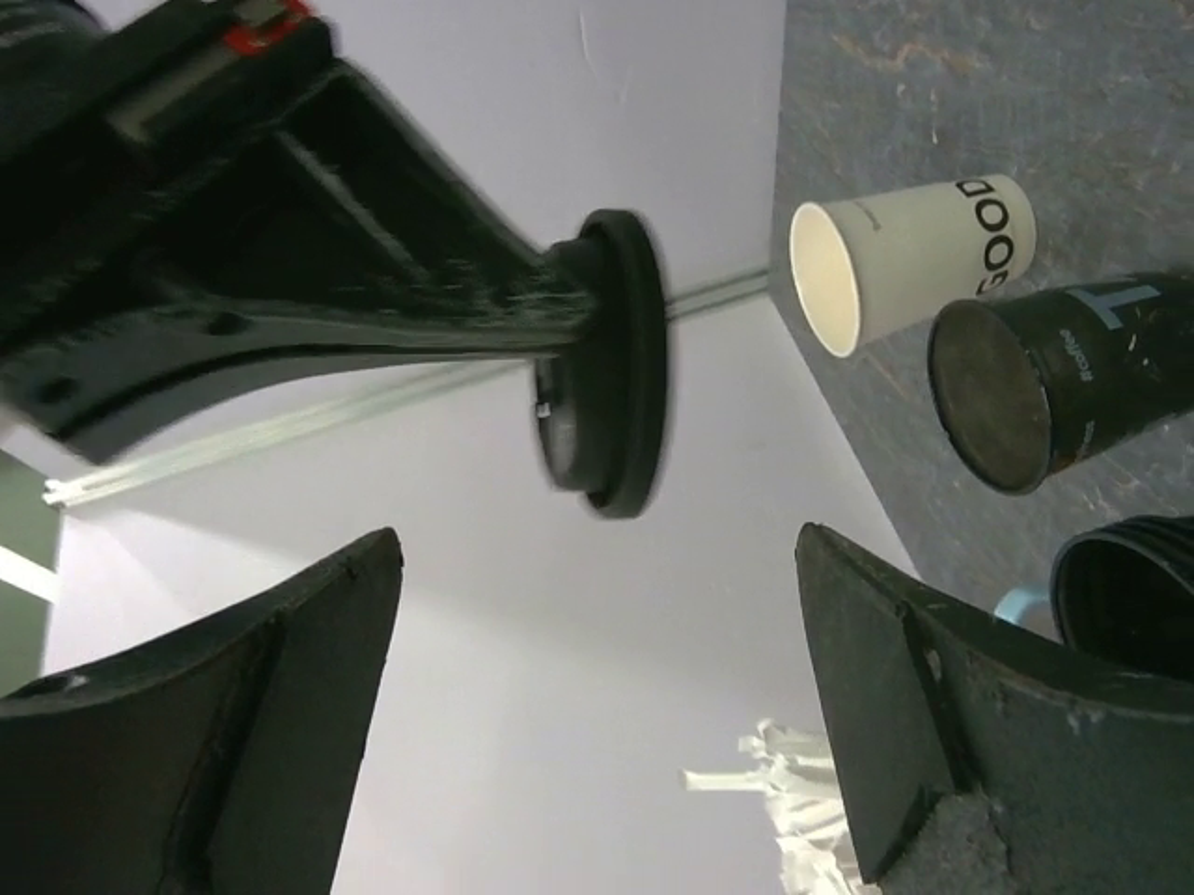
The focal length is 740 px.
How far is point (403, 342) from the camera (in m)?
0.168
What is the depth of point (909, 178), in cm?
49.9
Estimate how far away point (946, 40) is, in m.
0.413
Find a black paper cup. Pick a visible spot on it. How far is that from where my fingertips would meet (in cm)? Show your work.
Where the fingertips would meet: at (599, 541), depth ≈ 14.9 cm
Black paper cup: at (1055, 383), depth ≈ 27.7 cm
Ahead = object depth - fingertip depth = 27.7 - 14.9 = 12.8 cm
Right of the fingertips ≈ 17.2 cm
Down from the fingertips ≈ -4.4 cm
Straight-line distance = √(ahead² + right² + down²) = √(12.8² + 17.2² + (-4.4)²) = 21.9 cm
